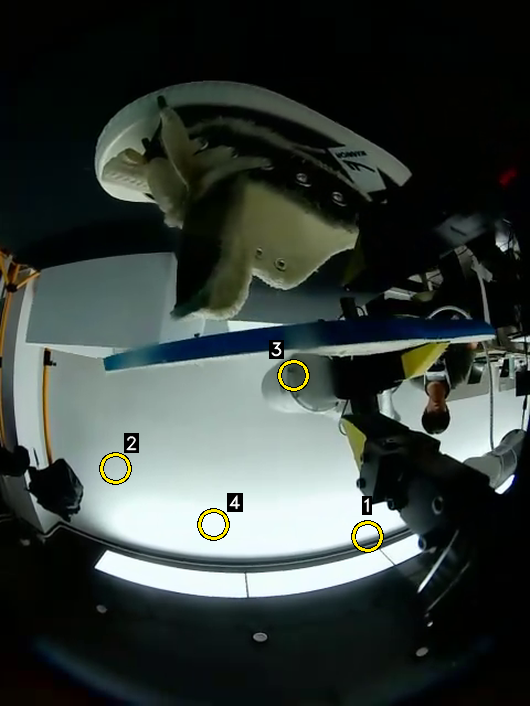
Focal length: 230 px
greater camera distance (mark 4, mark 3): mark 4
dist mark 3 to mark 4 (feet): 5.7
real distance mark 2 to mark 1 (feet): 7.4
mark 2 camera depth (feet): 4.4
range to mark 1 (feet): 4.9
